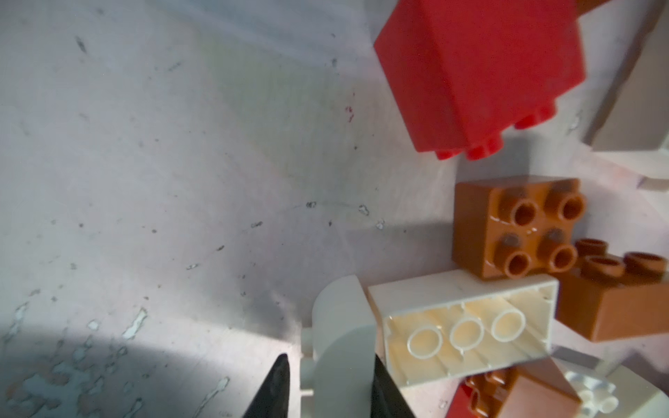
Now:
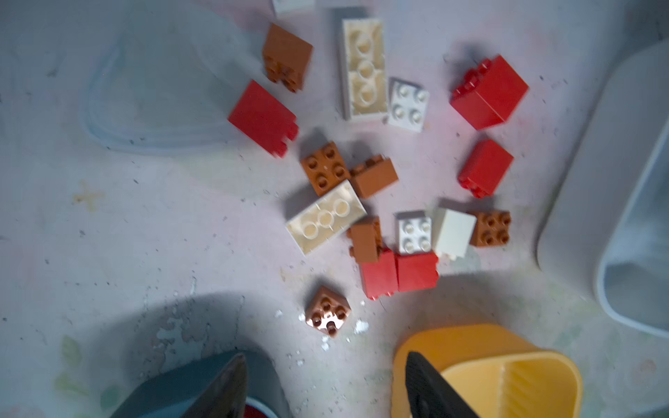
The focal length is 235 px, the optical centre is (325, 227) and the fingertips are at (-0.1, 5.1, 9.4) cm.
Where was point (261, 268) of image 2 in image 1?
[286, 343]
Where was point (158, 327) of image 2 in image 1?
[32, 371]
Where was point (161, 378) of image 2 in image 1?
out of view
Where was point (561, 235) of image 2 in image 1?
out of view
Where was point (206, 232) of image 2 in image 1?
[203, 234]
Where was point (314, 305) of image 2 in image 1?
out of view
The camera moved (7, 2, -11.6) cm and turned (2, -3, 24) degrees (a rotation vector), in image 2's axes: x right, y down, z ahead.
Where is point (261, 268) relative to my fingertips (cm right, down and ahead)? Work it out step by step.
Same point in image 1: (286, 343)
Lens distortion: small
Without the rotation = (286, 343) rotated by (-2, 3, -24) degrees = (351, 356)
Disparity in x = 351 − 261 = 90 px
Pixels from centre = 351 − 325 = 26 px
Depth = (focal length × move right − pixels from centre × move ahead) / disparity = (235 × 7 − 26 × (-11.6)) / 90 = (1645 − (-301.6)) / 90 = 1946.6 / 90 = 21.6 cm
Right of the camera ≈ -5.9 cm
Down from the camera ≈ 3.5 cm
From the fingertips = (right, down, depth) − fingertips = (-5.9, 3.5, 21.6) − (-0.1, 5.1, 9.4) = (-5.8, -1.6, 12.2) cm
Is that point where the fingertips would close? no
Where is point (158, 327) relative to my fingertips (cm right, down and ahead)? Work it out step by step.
Same point in image 1: (32, 371)
Lens distortion: small
Without the rotation = (32, 371) rotated by (-2, 3, -24) degrees = (135, 477)
Disparity in y = 477 − 327 = 150 px
Pixels from centre = 477 − 227 = 250 px
Depth = (focal length × move down − pixels from centre × move ahead) / disparity = (235 × 2 − 250 × (-11.6)) / 150 = (470 − (-2900)) / 150 = 3370 / 150 = 22.5 cm
Right of the camera ≈ -16.0 cm
Down from the camera ≈ 8.8 cm
From the fingertips = (right, down, depth) − fingertips = (-16.0, 8.8, 22.5) − (-0.1, 5.1, 9.4) = (-15.9, 3.7, 13.1) cm
Is that point where the fingertips would close? no
